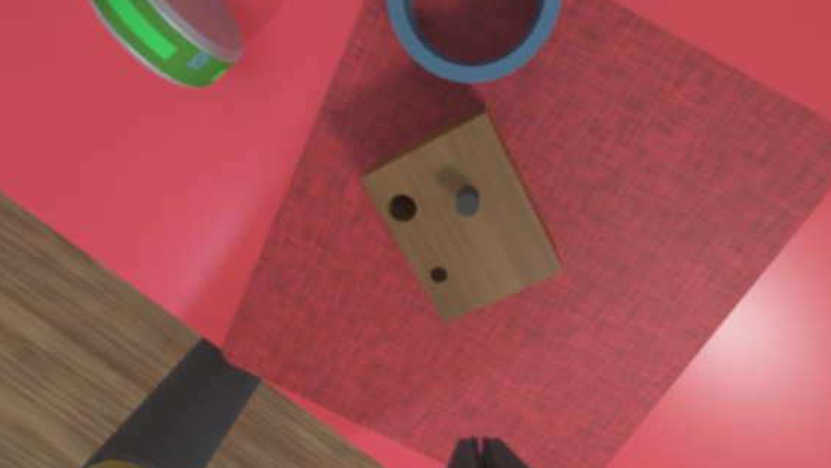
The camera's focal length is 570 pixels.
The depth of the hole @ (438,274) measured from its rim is 15 mm.
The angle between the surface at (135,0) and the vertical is 90 deg.
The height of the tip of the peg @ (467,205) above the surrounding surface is 20 mm.
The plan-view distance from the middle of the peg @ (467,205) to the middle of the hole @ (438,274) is 54 mm.
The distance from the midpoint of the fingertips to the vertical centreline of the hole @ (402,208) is 51 mm.
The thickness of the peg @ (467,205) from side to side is 13 mm.
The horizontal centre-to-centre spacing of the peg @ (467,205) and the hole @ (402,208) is 40 mm.
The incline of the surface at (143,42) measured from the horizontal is 21 deg.
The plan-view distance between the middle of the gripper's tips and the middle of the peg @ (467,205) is 12 mm.
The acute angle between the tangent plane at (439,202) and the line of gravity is 90 deg.
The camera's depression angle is 70 deg.
